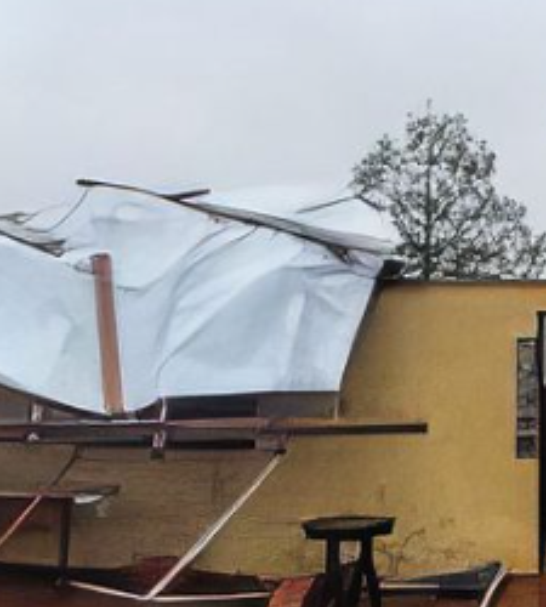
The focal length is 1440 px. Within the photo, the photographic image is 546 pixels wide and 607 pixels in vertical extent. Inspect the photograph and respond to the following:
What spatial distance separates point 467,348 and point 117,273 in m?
2.87

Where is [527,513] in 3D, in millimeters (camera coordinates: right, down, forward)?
(2008, 1648, 11516)

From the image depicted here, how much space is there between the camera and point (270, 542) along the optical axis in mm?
11579

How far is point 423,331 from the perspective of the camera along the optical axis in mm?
11510

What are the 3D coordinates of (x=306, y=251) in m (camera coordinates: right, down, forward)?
(0.27, -0.42, 11.49)

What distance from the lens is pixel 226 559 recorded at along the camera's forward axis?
11601 mm

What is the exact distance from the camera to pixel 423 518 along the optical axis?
1150 centimetres

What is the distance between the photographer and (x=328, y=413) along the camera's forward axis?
11.4 m

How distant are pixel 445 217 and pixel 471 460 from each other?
8.49 meters

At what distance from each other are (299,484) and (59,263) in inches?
103

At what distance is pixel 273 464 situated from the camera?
10.9 m

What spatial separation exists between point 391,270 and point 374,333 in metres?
0.54

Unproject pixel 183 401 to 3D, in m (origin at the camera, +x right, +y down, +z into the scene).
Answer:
(-0.68, 0.74, 10.97)

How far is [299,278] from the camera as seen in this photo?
11185mm

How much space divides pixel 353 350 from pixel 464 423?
41.6 inches

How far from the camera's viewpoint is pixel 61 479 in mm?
11542

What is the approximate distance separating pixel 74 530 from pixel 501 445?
3476 millimetres

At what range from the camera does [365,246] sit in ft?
37.5
